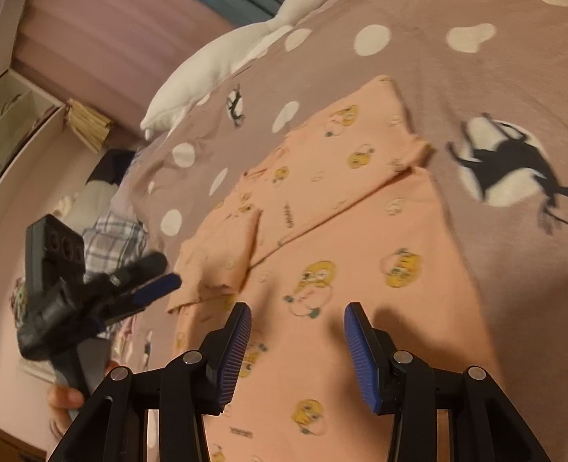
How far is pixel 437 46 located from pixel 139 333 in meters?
0.75

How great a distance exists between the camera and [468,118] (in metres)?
0.14

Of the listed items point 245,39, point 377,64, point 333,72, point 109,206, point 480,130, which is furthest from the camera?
point 109,206

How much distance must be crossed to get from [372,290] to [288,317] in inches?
2.84

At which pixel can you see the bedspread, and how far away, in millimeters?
[489,95], 127 millimeters

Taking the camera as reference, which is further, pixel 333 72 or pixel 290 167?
pixel 333 72

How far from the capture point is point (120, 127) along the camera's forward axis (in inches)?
55.28

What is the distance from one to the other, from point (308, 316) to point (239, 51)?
727 mm

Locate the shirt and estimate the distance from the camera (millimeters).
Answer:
(343, 216), 193 millimeters

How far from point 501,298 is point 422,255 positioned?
1.99 inches

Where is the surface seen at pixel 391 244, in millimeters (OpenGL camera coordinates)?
(65, -8, -146)

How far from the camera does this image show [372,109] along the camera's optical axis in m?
0.21

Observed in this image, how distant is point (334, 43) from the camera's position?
34.6 centimetres

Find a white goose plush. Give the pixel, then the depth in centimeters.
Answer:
(234, 49), 59.4 centimeters

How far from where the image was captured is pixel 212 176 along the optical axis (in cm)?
56.4

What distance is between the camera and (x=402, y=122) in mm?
172

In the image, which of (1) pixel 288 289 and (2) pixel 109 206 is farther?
(2) pixel 109 206

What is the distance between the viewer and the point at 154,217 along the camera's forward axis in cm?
65.1

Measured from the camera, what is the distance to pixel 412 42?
23.4cm

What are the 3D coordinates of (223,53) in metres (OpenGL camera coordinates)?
(-0.179, 0.505, -0.591)
